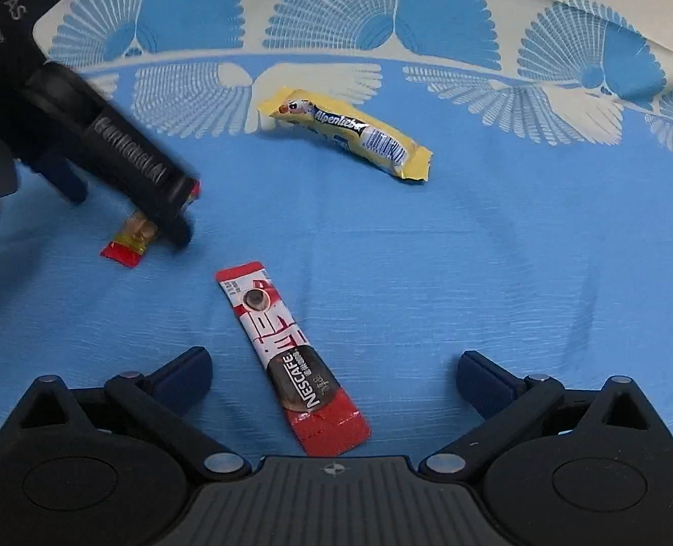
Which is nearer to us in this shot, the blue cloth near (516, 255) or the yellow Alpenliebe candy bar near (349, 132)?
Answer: blue cloth
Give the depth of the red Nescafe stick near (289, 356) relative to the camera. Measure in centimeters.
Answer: 14.4
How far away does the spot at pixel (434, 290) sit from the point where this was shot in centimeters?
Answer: 17.0
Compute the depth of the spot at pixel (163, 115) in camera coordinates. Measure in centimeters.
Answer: 29.7
